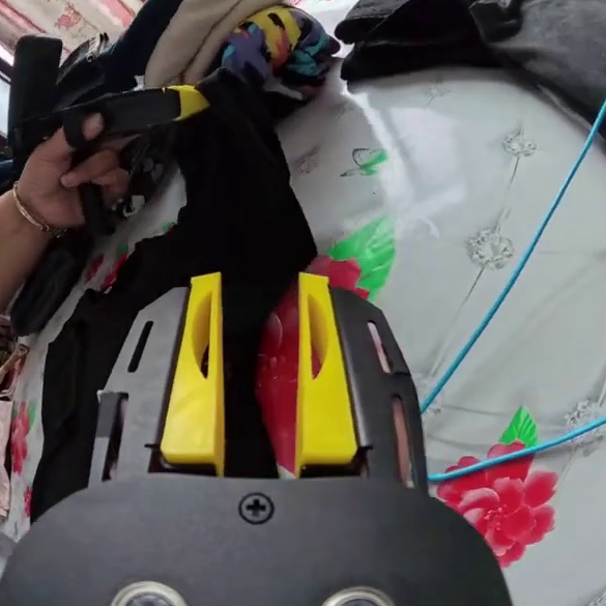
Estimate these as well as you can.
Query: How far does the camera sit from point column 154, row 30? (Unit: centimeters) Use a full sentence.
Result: Along the camera's viewing axis, point column 154, row 30 is 26.3 cm out.
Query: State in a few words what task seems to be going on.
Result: Handling clothes, perhaps hanging them
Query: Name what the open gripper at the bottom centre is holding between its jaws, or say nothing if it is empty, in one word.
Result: Nothing
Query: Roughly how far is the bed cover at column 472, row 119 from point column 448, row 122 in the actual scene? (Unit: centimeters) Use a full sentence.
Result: From the bed cover at column 472, row 119 to point column 448, row 122 it is 2.9 cm.
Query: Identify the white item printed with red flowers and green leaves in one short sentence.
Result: It is a floral cover spread over a surface.
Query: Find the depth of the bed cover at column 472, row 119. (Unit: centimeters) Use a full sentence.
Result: The depth of the bed cover at column 472, row 119 is 25.6 cm.
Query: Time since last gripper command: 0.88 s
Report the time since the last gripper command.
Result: 0.88 s
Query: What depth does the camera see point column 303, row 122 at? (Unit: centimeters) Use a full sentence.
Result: The distance between the lens and point column 303, row 122 is 39.5 cm.
